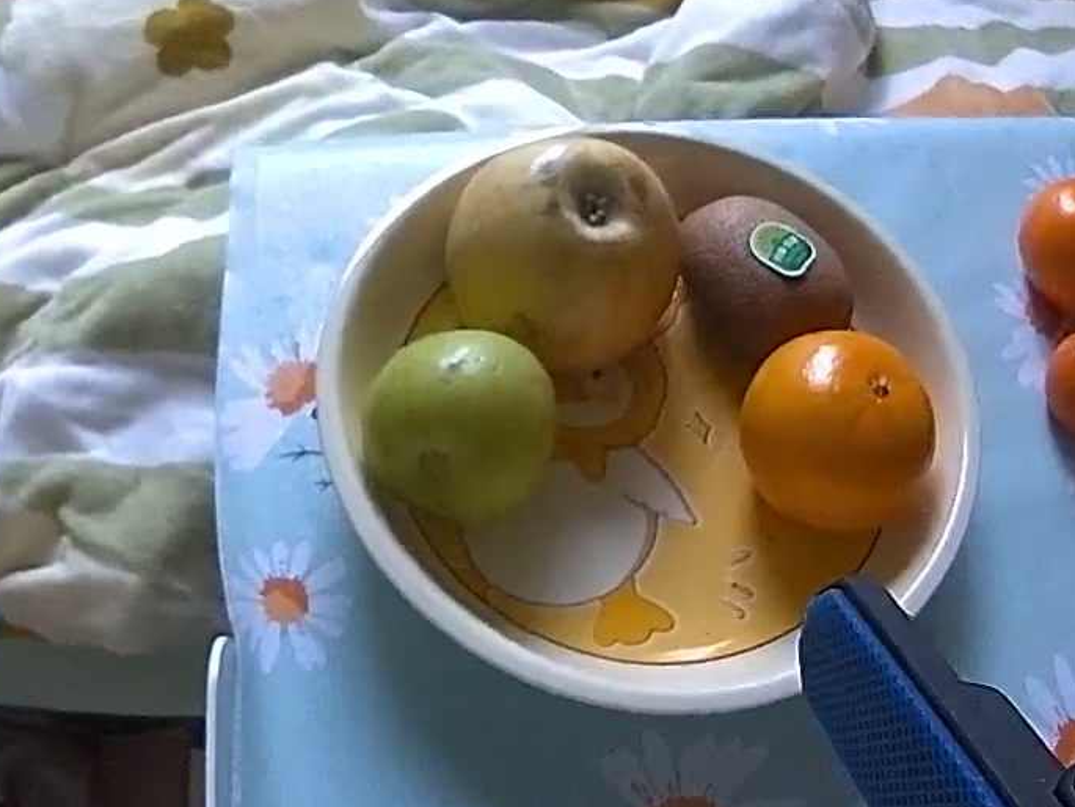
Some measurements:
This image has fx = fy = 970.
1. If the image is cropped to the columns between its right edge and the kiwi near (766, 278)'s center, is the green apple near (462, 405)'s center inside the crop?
no
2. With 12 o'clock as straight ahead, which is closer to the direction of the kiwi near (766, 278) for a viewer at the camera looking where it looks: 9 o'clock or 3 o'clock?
3 o'clock
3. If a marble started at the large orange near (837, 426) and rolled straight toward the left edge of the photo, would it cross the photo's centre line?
yes
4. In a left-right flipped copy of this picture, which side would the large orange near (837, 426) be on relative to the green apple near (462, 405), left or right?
left
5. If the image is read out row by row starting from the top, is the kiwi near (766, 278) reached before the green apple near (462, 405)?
yes
